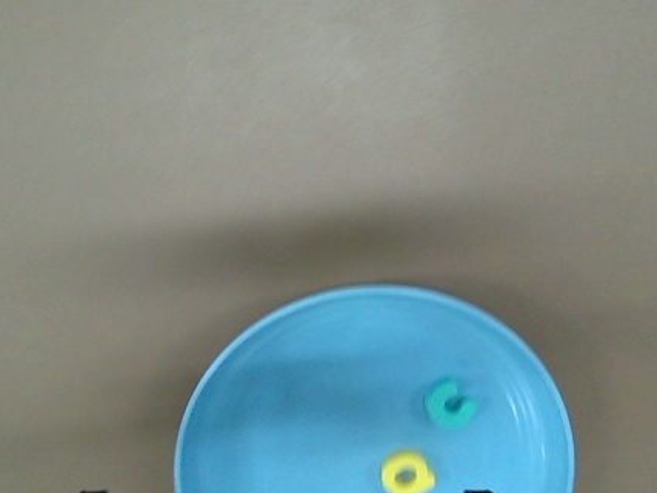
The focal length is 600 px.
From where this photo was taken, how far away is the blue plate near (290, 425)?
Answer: approximately 302 mm
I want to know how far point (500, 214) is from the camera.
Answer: approximately 294 mm
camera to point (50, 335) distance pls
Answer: approximately 299 mm
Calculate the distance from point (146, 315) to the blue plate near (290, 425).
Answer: approximately 92 mm
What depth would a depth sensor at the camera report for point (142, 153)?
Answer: approximately 287 mm
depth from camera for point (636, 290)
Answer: approximately 301 mm
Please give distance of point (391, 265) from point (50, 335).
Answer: approximately 176 mm
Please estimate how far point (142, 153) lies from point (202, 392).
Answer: approximately 118 mm
